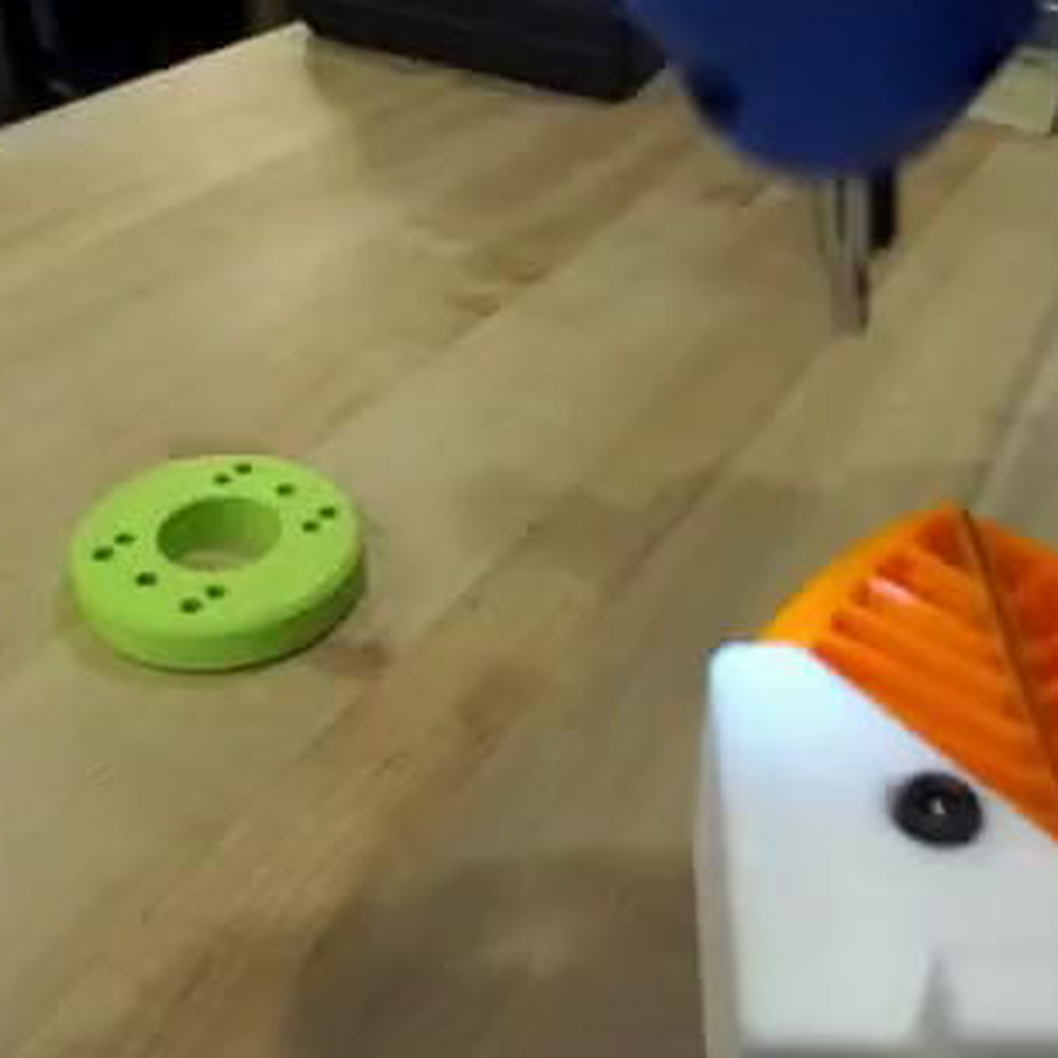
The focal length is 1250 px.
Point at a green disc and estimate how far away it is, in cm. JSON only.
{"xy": [218, 560], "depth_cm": 41.4}
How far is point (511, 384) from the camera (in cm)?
52.4
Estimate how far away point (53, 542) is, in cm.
42.1
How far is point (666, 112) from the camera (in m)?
0.779
